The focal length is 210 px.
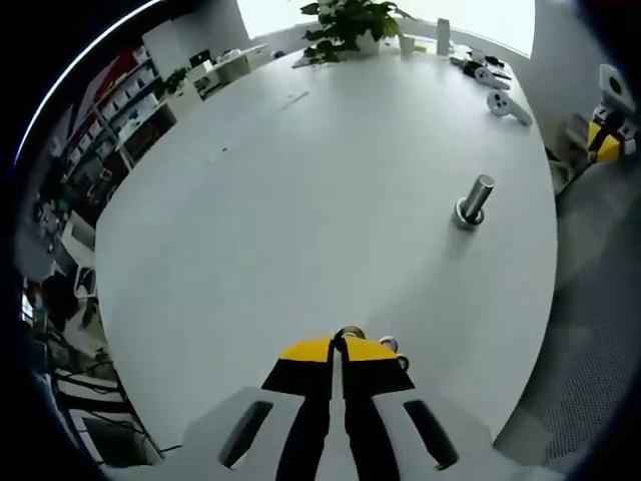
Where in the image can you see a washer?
(349, 331)

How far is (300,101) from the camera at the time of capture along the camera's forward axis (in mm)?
413

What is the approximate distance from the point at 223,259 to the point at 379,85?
0.511m

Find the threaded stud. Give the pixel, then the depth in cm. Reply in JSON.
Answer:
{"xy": [472, 200], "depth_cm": 17.8}

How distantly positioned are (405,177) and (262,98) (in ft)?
1.613

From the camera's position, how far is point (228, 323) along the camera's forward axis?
0.673 ft

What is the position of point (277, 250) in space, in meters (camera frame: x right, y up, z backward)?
(-0.064, -0.007, -0.237)

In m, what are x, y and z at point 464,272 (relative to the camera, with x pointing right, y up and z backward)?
(0.137, -0.029, -0.190)

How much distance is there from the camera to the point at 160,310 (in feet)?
0.736

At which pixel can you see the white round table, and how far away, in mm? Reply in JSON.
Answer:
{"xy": [300, 200], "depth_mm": 264}

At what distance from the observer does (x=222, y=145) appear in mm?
381

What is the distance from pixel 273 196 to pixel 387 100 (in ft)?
1.046

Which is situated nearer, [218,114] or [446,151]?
[446,151]

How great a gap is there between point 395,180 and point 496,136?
26.7cm

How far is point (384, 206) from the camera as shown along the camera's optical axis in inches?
9.49

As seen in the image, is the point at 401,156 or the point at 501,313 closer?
the point at 501,313

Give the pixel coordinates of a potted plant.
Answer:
[350, 25]

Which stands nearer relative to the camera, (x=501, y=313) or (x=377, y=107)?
(x=501, y=313)

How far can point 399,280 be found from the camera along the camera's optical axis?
7.88 inches

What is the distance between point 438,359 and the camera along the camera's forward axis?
0.158 metres

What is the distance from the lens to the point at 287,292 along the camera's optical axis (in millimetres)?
212
